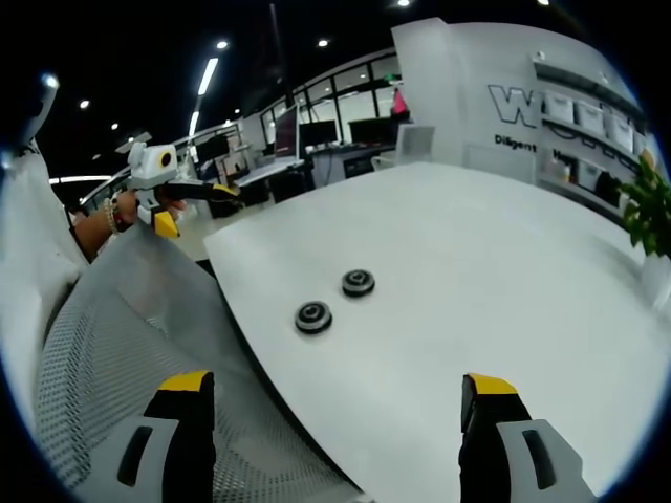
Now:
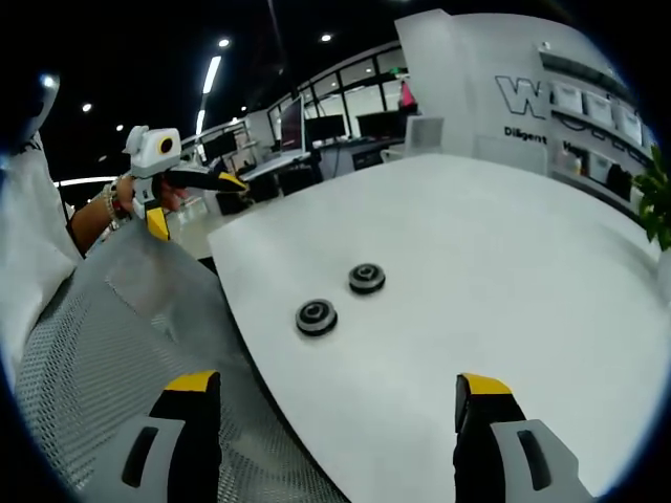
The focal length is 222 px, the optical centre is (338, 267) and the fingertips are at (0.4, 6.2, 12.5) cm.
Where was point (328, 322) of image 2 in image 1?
[324, 322]
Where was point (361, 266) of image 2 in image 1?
[353, 272]
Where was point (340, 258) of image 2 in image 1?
[332, 264]
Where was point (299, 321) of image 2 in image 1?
[297, 320]
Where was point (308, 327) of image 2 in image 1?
[306, 326]
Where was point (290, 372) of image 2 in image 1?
[292, 367]
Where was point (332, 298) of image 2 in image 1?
[327, 300]
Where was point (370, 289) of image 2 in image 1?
[362, 293]
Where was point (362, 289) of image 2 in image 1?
[354, 293]
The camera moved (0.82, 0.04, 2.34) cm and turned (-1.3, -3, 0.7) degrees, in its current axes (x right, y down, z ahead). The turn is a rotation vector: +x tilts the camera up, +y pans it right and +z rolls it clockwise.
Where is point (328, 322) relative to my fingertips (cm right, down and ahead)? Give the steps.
Same point in image 1: (324, 322)
Lens distortion: small
Corrected for the turn = (324, 322) rotated by (1.3, 3, -0.7) degrees = (336, 317)
Parallax in x = 336 - 328 = 8 px, too small to triangulate
Estimated depth: about 21.1 cm
Right of the camera: about -1.0 cm
Down from the camera: about 5.4 cm
From the fingertips = (right, down, depth) - fingertips = (-1.0, 5.4, 21.1) - (0.4, 6.2, 12.5) = (-1.4, -0.8, 8.6) cm
Is that point where the fingertips would close? no
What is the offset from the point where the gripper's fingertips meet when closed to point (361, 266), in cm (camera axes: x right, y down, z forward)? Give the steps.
Same point in image 1: (353, 272)
Lens distortion: small
Corrected for the turn = (353, 272) rotated by (1.3, 3, -0.7) degrees = (365, 267)
Parallax in x = 365 - 361 = 4 px, too small to triangulate
Estimated depth: about 26.8 cm
Right of the camera = (x - centre x) * depth / focal length = (361 - 338) * 26.8 / 222 = 2.8 cm
Down from the camera = (y - centre y) * depth / focal length = (266 - 267) * 26.8 / 222 = -0.1 cm
From the fingertips = (right, down, depth) - fingertips = (2.8, -0.1, 26.8) - (0.4, 6.2, 12.5) = (2.4, -6.3, 14.3) cm
Is that point where the fingertips would close? no
